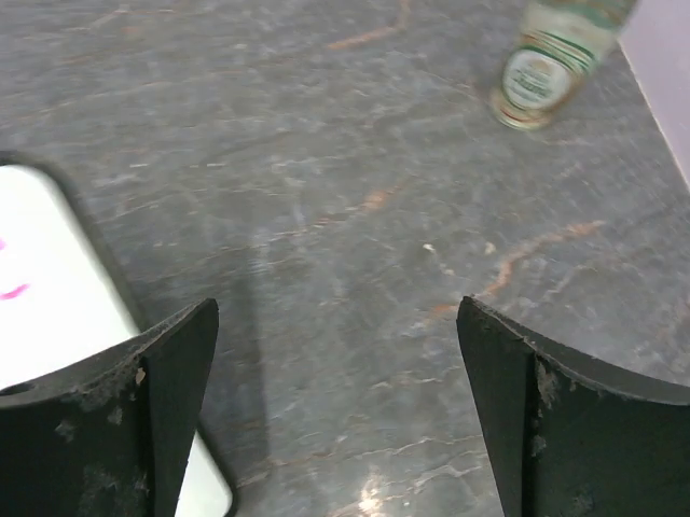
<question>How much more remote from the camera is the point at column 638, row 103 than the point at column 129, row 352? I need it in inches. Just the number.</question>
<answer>11.4</answer>
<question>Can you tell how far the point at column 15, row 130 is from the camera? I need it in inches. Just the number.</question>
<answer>13.5</answer>
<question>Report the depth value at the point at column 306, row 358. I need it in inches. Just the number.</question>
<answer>11.2</answer>
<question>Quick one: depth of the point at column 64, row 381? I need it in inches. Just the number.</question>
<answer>3.2</answer>
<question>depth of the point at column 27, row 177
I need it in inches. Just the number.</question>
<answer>6.8</answer>
